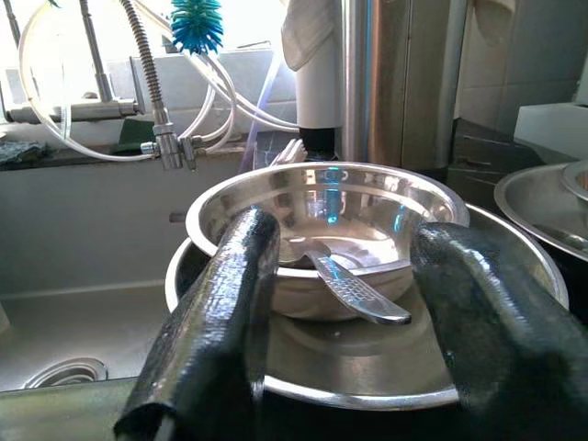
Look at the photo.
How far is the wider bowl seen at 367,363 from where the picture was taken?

Roughly 15.7 centimeters.

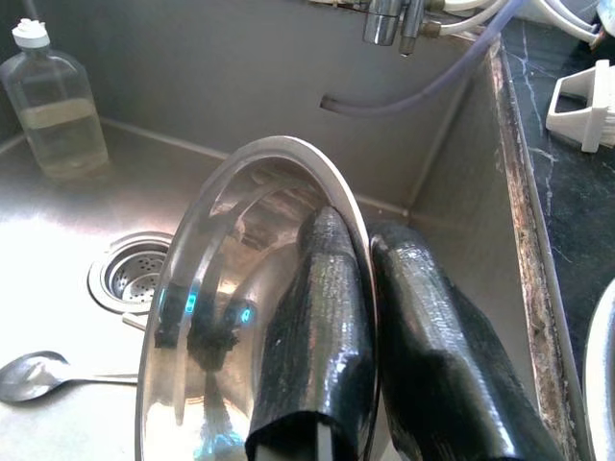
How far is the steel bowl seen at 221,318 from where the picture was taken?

Roughly 18.2 centimeters.

